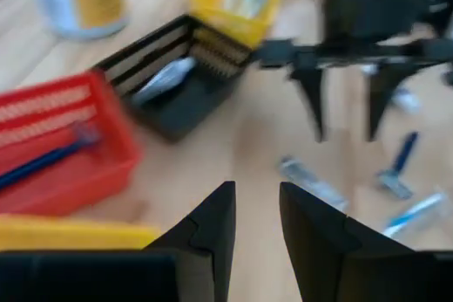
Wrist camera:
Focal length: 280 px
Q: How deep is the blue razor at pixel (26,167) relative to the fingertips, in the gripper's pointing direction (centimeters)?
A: about 13.3 centimeters
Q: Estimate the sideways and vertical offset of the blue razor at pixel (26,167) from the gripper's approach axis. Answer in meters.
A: 0.196 meters to the left, 0.047 meters down
